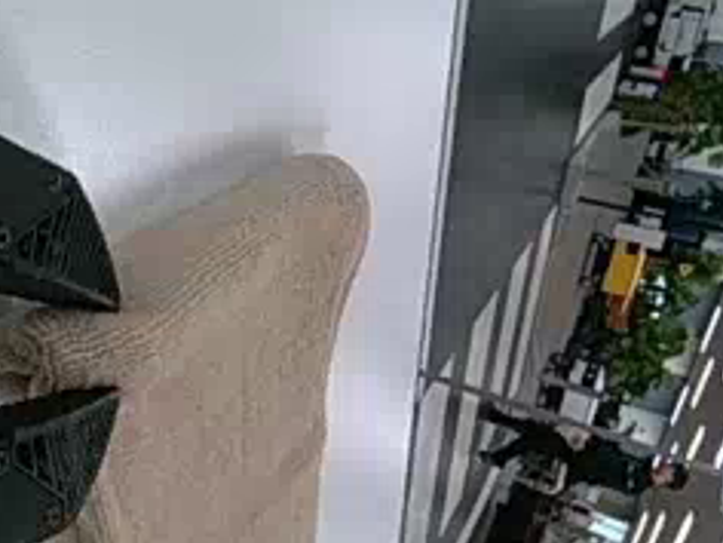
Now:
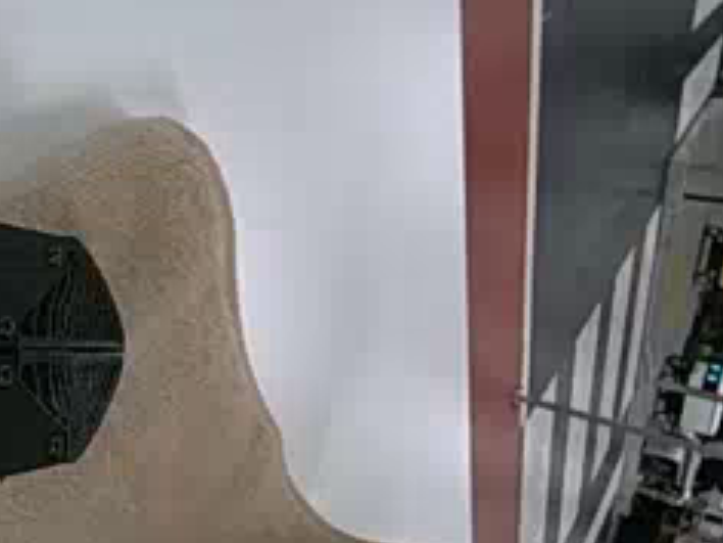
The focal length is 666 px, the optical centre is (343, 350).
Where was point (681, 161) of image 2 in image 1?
[578, 165]
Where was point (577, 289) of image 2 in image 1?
[478, 274]
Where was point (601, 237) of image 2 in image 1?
[503, 226]
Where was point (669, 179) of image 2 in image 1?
[566, 180]
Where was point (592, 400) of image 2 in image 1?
[483, 384]
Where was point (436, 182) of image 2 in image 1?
out of view
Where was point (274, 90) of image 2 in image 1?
out of view
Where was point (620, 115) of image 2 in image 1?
[529, 108]
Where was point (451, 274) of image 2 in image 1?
[436, 67]
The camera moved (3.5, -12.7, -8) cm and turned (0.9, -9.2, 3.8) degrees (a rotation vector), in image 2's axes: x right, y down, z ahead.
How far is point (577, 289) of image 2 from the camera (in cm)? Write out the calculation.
Same point in image 1: (478, 274)
Lens distortion: small
Corrected for the turn = (478, 274) rotated by (-0.9, 9.2, -3.8) degrees = (588, 268)
Disparity in y = 268 - 289 = -21 px
Pixels from centre = 268 - 350 = -82 px
Depth = (focal length * move down - pixels from centre * move ahead) / disparity = (666 * (-12.7) - (-82) * (-8)) / (-21) = (-8458.2 - 656) / (-21) = -9114.2 / (-21) = 434.0 cm
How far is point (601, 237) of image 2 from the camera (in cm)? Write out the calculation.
Same point in image 1: (503, 226)
Lens distortion: small
Corrected for the turn = (503, 226) rotated by (-0.9, 9.2, -3.8) degrees = (612, 216)
Disparity in y = 216 - 237 = -21 px
Pixels from centre = 216 - 350 = -134 px
Depth = (focal length * move down - pixels from centre * move ahead) / disparity = (666 * (-12.7) - (-134) * (-8)) / (-21) = (-8458.2 - 1072) / (-21) = -9530.2 / (-21) = 453.8 cm
